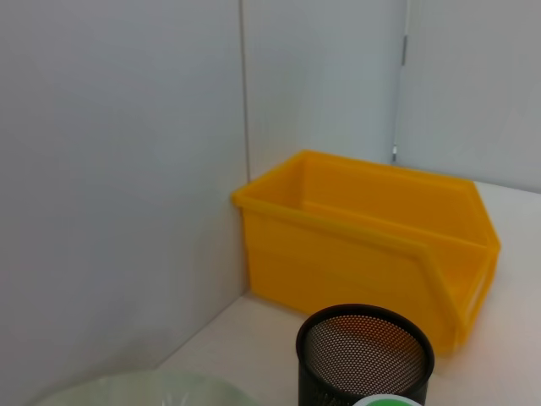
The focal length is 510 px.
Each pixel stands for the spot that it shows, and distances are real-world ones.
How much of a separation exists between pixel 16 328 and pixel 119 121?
0.479ft

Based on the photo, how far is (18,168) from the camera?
29.5cm

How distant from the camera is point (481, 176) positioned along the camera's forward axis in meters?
0.782

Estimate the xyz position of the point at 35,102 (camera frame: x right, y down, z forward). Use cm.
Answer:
(-13.0, -5.8, 29.5)

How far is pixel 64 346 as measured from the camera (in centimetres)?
35.4

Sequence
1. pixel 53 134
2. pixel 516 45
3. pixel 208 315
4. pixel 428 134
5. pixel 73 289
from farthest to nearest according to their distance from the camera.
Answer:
pixel 428 134 → pixel 516 45 → pixel 208 315 → pixel 73 289 → pixel 53 134

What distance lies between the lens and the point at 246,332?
48.2cm

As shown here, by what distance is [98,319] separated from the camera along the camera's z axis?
0.374 metres

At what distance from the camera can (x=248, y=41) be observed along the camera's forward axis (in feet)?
1.473

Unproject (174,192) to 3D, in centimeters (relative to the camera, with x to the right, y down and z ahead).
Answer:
(-7.2, -1.0, 41.2)

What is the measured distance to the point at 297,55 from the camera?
1.716 feet

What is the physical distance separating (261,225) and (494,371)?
0.765 ft

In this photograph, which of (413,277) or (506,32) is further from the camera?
(506,32)

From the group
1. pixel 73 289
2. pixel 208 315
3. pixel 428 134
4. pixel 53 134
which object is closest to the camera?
pixel 53 134

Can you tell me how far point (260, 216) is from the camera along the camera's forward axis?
18.54 inches

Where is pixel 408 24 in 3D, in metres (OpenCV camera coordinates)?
(0.209, -0.261, 0.754)

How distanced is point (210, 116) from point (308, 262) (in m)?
0.156

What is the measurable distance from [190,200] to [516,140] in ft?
1.722

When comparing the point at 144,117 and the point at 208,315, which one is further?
the point at 208,315

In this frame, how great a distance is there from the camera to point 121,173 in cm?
36.0

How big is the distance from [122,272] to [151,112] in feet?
0.394

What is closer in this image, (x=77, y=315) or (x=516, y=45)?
(x=77, y=315)

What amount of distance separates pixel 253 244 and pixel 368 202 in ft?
0.449
